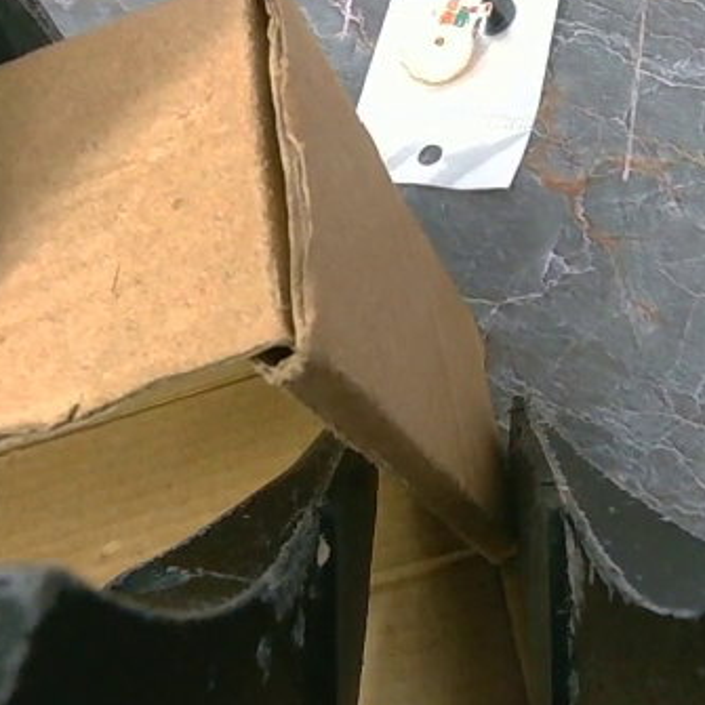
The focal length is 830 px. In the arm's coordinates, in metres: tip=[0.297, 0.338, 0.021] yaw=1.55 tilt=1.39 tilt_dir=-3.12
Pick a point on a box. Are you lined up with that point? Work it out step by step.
Box: at (196, 278)
Where the gripper would land if it went straight down: (440, 424)
Error right in the image ≈ -0.002 m
Error up in the image ≈ -0.015 m (measured in the arm's xy plane; from this camera angle, the point appears above the landing spot)
Image right, in the arm's axes = (cos(yaw), sin(yaw)) = (cos(1.55), sin(1.55)) = (0.021, 1.000)
Image up, in the arm's axes = (-sin(yaw), cos(yaw)) = (-1.000, 0.021)
Move = error right * image right + error up * image up = -0.002 * (0.021, 1.000) + (-0.015) * (-1.000, 0.021) = (0.015, -0.002) m
New position = tip + move = (0.297, 0.338) + (0.015, -0.002) = (0.312, 0.336) m
Distance to move = sqrt(0.015^2 + (-0.002)^2) = 0.015 m
Lined up (within 0.02 m)? 0.015 < 0.02, so yes
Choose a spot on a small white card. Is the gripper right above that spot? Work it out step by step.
Small white card: at (459, 133)
Where the gripper would land if it went straight down: (440, 424)
Error right in the image ≈ 0.003 m
Error up in the image ≈ 0.073 m
Image right, in the arm's axes = (cos(yaw), sin(yaw)) = (cos(1.55), sin(1.55)) = (0.021, 1.000)
Image up, in the arm's axes = (-sin(yaw), cos(yaw)) = (-1.000, 0.021)
Move = error right * image right + error up * image up = 0.003 * (0.021, 1.000) + 0.073 * (-1.000, 0.021) = (-0.073, 0.005) m
New position = tip + move = (0.297, 0.338) + (-0.073, 0.005) = (0.224, 0.343) m
Distance to move = sqrt((-0.073)^2 + 0.005^2) = 0.073 m
Lined up (within 0.02 m)? 0.073 >= 0.02, so no
